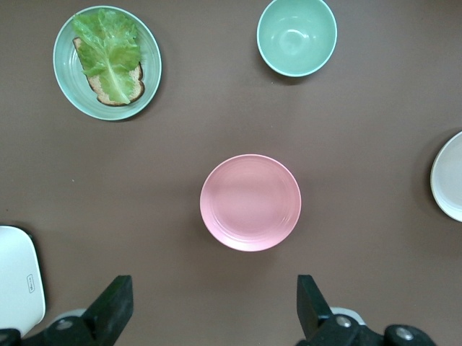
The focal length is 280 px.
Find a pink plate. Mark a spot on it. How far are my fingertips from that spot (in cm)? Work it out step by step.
Where the fingertips would meet: at (215, 281), depth ≈ 16.4 cm
Pink plate: at (250, 200), depth ≈ 56.9 cm
Ahead = object depth - fingertip depth = 56.9 - 16.4 = 40.5 cm
Right of the fingertips ≈ 4.6 cm
Down from the fingertips ≈ -1.4 cm
Total distance = √(ahead² + right² + down²) = √(40.5² + 4.6² + (-1.4)²) = 40.8 cm
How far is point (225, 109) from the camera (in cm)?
54.1
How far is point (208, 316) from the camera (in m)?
0.618
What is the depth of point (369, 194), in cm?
56.3
